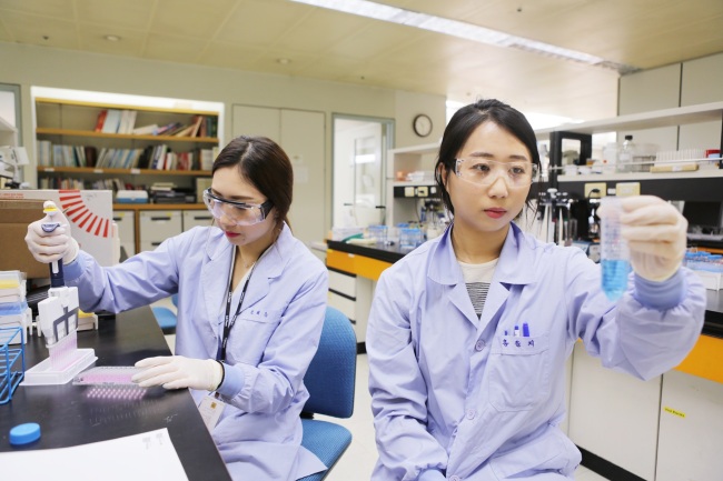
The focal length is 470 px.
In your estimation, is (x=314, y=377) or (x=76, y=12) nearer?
(x=314, y=377)

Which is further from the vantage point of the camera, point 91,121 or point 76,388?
point 91,121

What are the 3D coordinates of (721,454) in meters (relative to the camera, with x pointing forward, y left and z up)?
(1.71, -1.32, -0.79)

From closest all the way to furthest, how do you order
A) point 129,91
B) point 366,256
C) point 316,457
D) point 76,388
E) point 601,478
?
point 76,388 < point 316,457 < point 601,478 < point 366,256 < point 129,91

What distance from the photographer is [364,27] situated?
14.1ft

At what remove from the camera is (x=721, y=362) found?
1.61 metres

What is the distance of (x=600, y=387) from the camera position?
2096mm

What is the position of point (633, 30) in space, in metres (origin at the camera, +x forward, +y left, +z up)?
(4.36, -2.54, 1.97)

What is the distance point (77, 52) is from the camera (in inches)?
197

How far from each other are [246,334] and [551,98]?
7268 mm

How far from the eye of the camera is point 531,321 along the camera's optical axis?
1037mm

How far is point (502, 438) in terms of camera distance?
39.3 inches

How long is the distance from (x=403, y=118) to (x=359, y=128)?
102cm

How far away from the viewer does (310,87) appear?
20.4ft

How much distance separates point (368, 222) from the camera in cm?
745

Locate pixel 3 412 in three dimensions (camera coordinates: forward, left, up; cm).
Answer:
(92, 71, -34)

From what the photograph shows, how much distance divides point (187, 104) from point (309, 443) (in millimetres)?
5542

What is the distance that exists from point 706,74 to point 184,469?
6480 millimetres

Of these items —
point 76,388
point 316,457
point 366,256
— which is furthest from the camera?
point 366,256

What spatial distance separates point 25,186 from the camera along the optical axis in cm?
275

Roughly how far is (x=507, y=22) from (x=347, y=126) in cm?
415

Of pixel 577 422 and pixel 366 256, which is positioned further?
pixel 366 256

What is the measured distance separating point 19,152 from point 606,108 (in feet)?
27.1
